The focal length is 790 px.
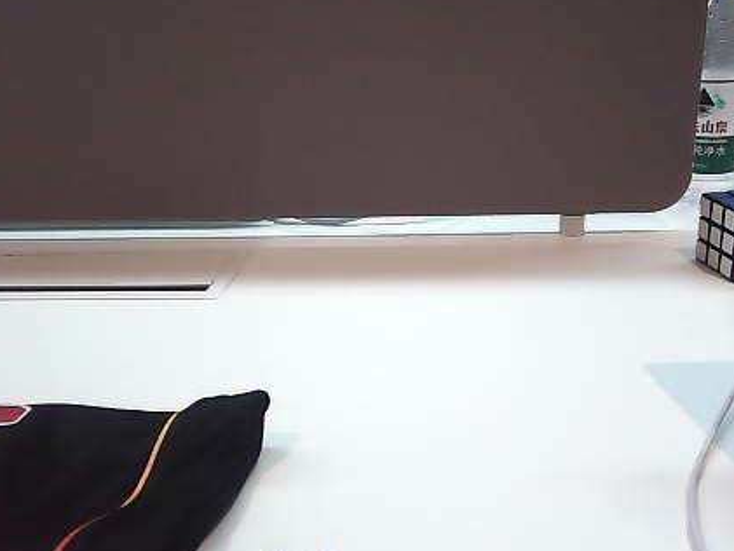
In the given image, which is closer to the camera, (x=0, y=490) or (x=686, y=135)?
(x=0, y=490)

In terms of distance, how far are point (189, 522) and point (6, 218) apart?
0.550 meters

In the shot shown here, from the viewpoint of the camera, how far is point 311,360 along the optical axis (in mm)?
539

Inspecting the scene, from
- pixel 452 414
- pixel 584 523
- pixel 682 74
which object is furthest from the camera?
pixel 682 74

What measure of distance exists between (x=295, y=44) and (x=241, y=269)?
7.94 inches

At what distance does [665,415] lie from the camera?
17.74 inches

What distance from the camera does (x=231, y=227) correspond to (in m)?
0.813

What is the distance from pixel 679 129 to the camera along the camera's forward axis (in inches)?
26.79

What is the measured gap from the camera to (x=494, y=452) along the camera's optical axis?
42.8 centimetres

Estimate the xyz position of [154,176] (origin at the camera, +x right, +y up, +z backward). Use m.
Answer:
(-0.204, 0.094, -0.765)

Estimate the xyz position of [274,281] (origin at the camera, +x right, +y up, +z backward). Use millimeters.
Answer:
(-79, -5, -675)

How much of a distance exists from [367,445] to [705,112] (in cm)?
55.0

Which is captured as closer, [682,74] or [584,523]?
[584,523]

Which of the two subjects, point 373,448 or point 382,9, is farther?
point 382,9

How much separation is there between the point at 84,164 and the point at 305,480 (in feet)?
1.566

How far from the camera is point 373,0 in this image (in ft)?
2.187

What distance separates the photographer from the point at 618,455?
41.8cm

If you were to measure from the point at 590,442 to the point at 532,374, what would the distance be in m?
0.080

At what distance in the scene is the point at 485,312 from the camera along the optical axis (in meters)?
0.592

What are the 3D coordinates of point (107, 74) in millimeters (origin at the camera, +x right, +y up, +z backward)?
(-235, 182, -725)

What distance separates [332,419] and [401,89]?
0.340 m

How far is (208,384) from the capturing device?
516mm

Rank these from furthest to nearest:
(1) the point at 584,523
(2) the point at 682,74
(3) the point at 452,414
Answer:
(2) the point at 682,74, (3) the point at 452,414, (1) the point at 584,523
